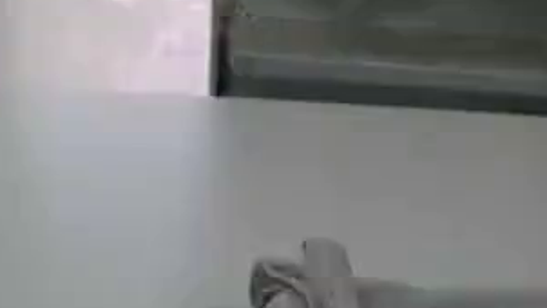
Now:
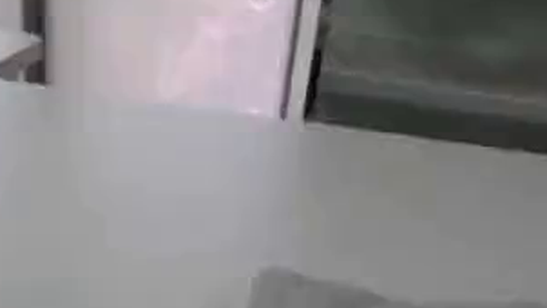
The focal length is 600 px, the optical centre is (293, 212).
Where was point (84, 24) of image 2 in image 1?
[6, 31]
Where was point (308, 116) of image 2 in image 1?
[223, 93]
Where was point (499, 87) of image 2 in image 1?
[413, 59]
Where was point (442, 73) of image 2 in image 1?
[358, 49]
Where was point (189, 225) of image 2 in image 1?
[21, 190]
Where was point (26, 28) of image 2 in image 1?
out of view
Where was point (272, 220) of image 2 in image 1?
[112, 180]
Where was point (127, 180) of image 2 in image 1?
out of view
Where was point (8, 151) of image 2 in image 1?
out of view
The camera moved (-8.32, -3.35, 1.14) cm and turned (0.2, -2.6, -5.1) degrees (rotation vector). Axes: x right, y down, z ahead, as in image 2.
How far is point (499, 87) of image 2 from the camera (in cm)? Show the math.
Match in image 1: (413, 59)
Lens distortion: small
Corrected for the turn = (413, 59) rotated by (-0.2, 2.6, 5.1) degrees = (455, 72)
Disparity in x = 455 - 499 = -44 px
Pixels from centre = 455 - 293 = 162 px
Depth = (focal length · move right - pixels from centre · move ahead) / disparity = (600 · (-8.32) - 162 · 1.14) / (-44) = (-4992 - 184.68) / (-44) = -5176.68 / (-44) = 117.7 cm
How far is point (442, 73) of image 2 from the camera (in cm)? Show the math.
Match in image 1: (358, 49)
Lens distortion: small
Corrected for the turn = (358, 49) rotated by (-0.2, 2.6, 5.1) degrees = (400, 58)
Disparity in x = 400 - 442 = -42 px
Pixels from centre = 400 - 293 = 107 px
Depth = (focal length · move right - pixels from centre · move ahead) / disparity = (600 · (-8.32) - 107 · 1.14) / (-42) = (-4992 - 121.98) / (-42) = -5113.98 / (-42) = 121.8 cm
